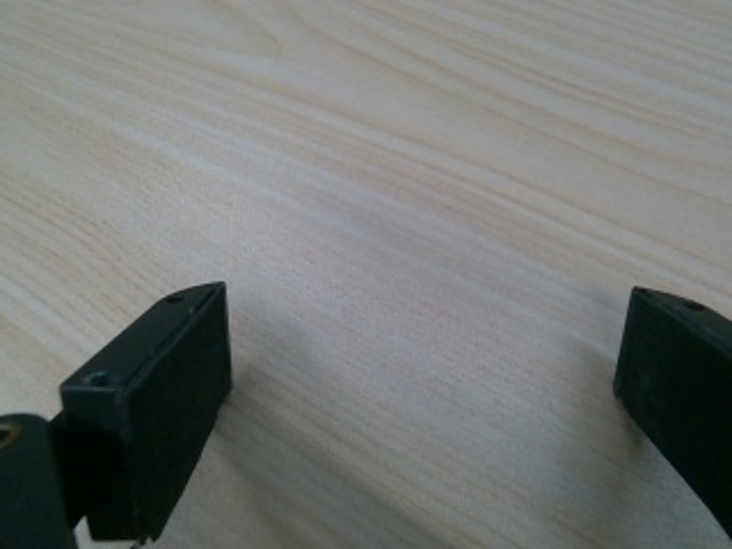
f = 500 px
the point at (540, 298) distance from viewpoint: 11 centimeters
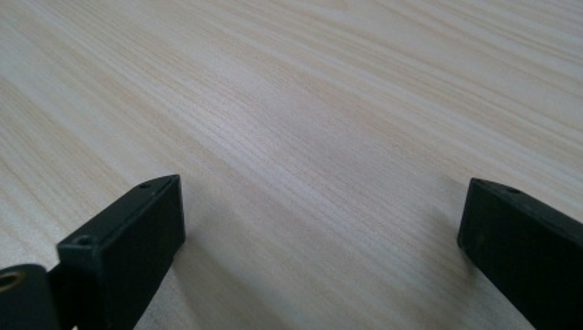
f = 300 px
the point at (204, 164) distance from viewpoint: 11 centimeters
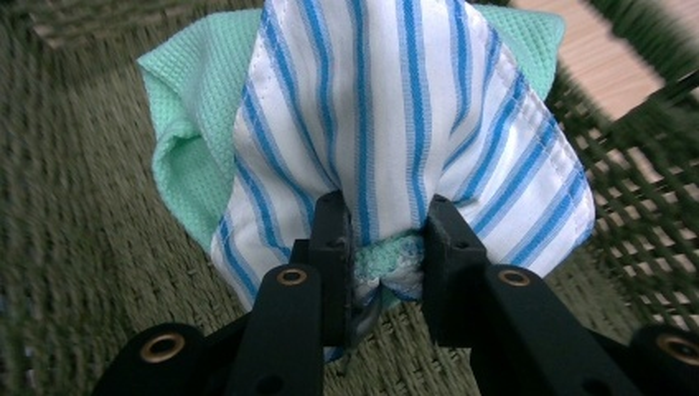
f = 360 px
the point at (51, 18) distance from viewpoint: 24 centimeters
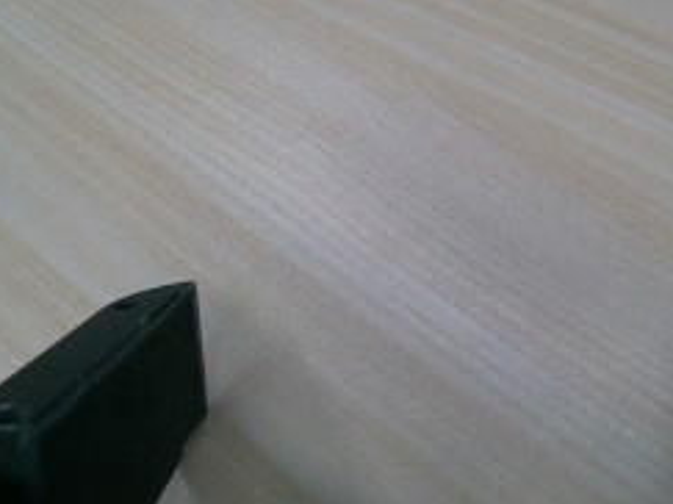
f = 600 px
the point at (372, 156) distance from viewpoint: 12 centimeters
